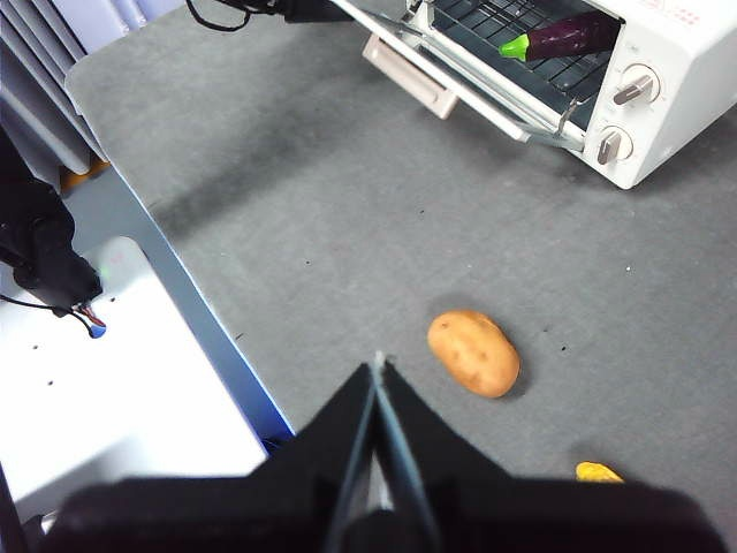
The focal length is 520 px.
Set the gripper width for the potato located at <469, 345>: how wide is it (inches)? 2.3 in
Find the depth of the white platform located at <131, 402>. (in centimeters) 51.6 cm
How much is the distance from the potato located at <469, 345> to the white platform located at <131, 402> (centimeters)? 33.5 cm
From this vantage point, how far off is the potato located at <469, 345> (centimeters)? 46.1 cm
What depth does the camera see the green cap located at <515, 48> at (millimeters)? 552 mm
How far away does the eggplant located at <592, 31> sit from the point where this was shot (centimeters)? 51.5 cm
